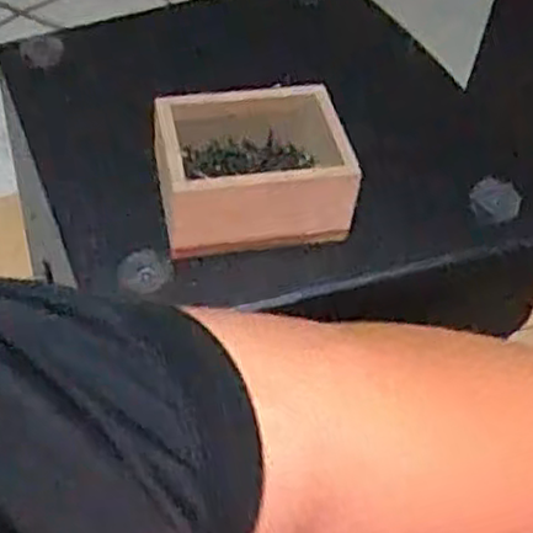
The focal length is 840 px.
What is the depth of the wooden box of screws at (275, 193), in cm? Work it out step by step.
Edges: (157, 171), (361, 171)
Actual size ≈ 16.1 cm
Size in pixels = 361 - 157 = 204 px
Depth = focal length * actual size / size in pixels = 840 * 16.1 / 204 = 66.3 cm
